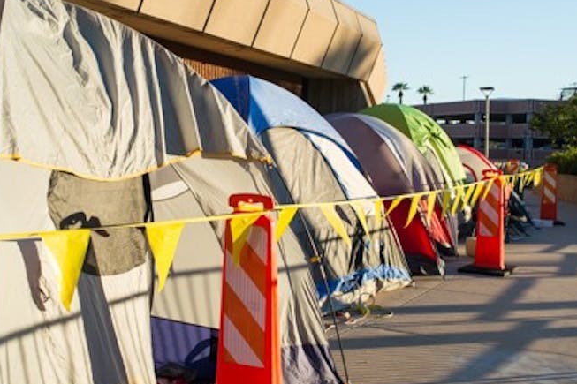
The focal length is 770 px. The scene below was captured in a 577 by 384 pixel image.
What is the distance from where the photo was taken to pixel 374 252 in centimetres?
1079

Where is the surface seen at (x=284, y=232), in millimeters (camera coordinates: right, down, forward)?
(-41, 354, 6763)

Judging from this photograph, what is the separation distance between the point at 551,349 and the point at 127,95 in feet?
17.9

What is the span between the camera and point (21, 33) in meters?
4.72

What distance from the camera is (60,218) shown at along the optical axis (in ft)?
17.1

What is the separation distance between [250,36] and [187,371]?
10.2 m

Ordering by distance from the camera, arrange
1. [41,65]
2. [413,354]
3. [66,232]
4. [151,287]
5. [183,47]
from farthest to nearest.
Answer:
[183,47] > [413,354] > [151,287] > [41,65] > [66,232]

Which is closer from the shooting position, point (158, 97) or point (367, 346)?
point (158, 97)

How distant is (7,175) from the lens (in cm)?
475

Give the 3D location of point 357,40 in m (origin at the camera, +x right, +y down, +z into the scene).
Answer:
(1.90, -4.21, 21.42)

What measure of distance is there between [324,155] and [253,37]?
277 inches

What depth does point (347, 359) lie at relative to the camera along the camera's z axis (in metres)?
7.80

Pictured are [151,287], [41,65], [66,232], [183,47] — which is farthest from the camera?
[183,47]

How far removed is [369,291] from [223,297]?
5317 mm

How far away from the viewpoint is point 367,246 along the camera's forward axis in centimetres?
1057

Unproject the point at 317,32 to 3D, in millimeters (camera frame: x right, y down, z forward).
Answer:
(709, -3909, 18850)

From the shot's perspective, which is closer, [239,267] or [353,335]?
[239,267]

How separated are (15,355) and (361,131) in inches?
354

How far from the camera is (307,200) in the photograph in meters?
9.27

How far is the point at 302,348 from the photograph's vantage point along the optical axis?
689 centimetres

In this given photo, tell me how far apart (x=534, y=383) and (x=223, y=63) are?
36.5 ft

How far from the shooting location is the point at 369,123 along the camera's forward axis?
42.6 ft
